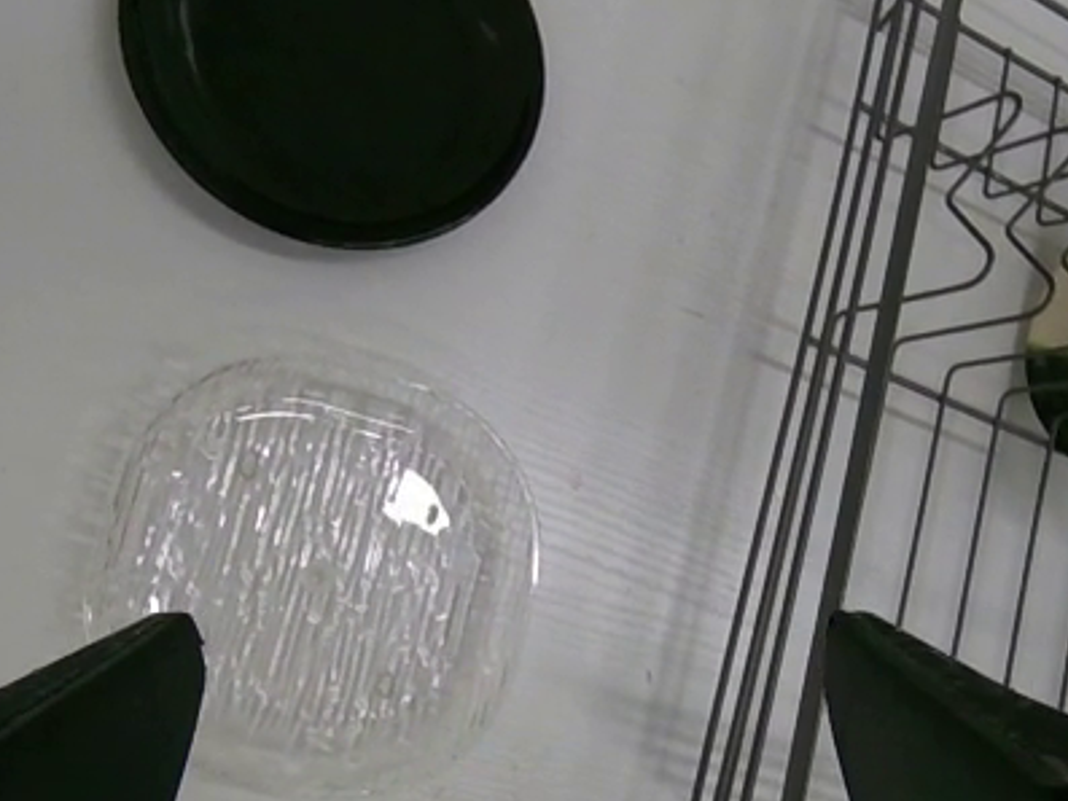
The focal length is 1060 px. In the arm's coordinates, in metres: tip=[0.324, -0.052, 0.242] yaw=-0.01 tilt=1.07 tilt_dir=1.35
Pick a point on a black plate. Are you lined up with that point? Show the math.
Black plate: at (332, 47)
Spot straight below the gripper: (296, 658)
Gap right in the picture ≈ 0.004 m
Gap up in the picture ≈ 0.217 m
Picture right, in the arm's axes = (cos(yaw), sin(yaw)) = (cos(-0.01), sin(-0.01)) = (1.000, -0.010)
Picture up, in the arm's axes = (-sin(yaw), cos(yaw)) = (0.010, 1.000)
Move = gap right × picture right + gap up × picture up = 0.004 × (1.000, -0.010) + 0.217 × (0.010, 1.000) = (0.006, 0.217) m
Target = tip + move = (0.324, -0.052) + (0.006, 0.217) = (0.330, 0.165) m
Distance to move = √(0.006² + 0.217²) = 0.217 m
Lined up (within 0.02 m)? 0.217 ≥ 0.02, so no
